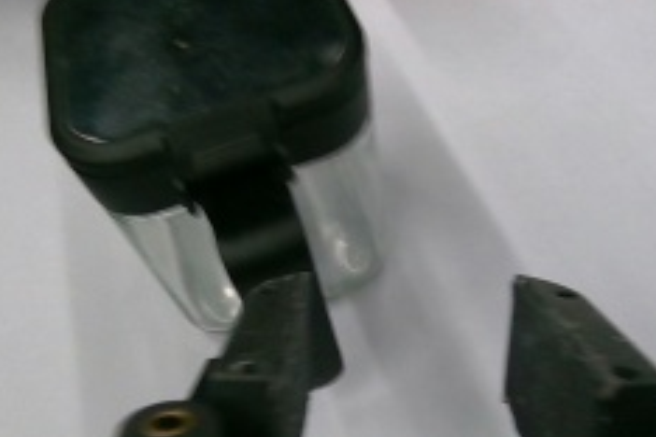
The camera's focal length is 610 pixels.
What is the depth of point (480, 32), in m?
0.265
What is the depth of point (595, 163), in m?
0.220
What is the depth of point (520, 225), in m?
0.210
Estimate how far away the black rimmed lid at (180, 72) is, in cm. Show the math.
True span ≈ 7.1 cm
Endpoints: (51, 108), (357, 25)
Span in pixels = √((357 - 51)² + (108 - 25)²) = 317 px
Depth = focal length · true span / span in pixels = 610 · 7.1 / 317 = 13.7 cm
